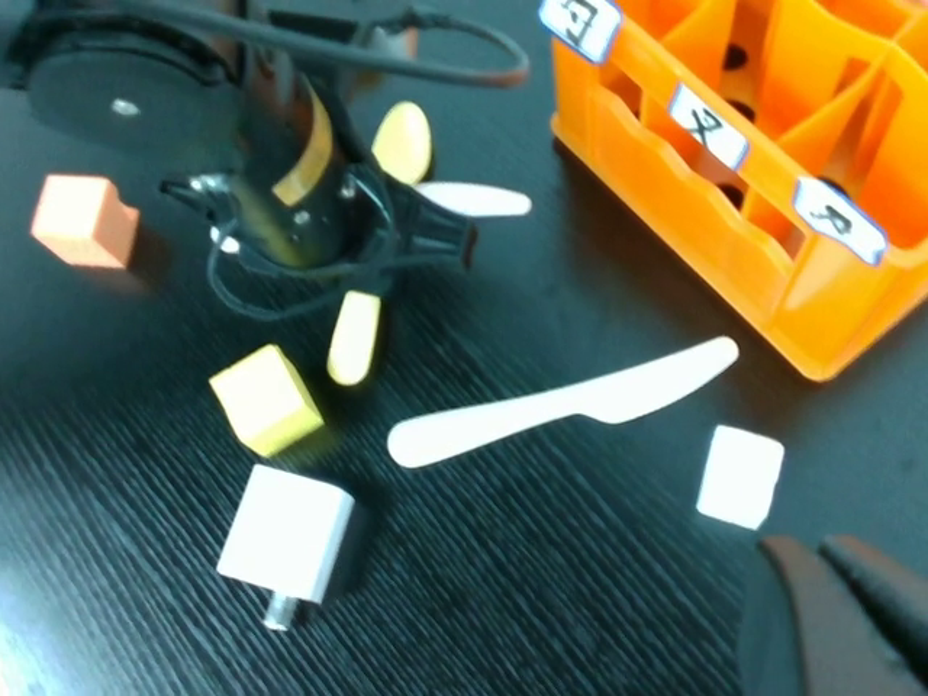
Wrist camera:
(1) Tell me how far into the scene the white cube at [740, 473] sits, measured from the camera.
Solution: 39.9 cm
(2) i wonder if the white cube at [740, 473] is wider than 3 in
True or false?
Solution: false
